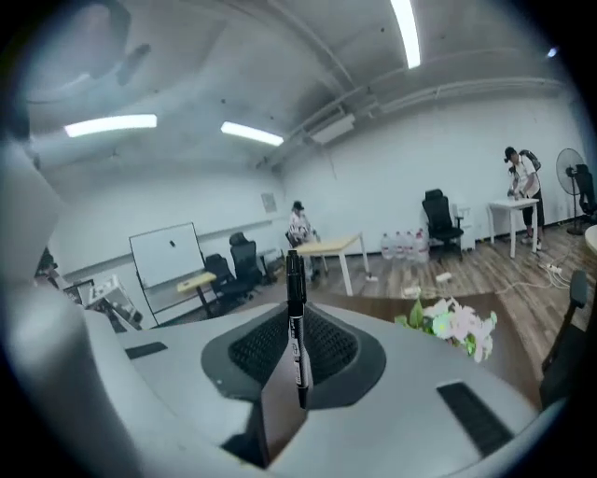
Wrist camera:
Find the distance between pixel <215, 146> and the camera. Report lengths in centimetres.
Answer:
Approximately 270.0 centimetres
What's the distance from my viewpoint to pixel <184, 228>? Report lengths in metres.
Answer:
Approximately 2.276 metres
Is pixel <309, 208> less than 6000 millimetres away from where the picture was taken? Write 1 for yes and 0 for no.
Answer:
1
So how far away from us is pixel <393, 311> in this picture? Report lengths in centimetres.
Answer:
Approximately 43.4 centimetres
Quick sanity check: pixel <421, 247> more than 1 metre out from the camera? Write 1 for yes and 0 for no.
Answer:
1
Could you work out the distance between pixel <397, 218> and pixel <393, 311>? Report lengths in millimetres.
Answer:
Approximately 2866 millimetres
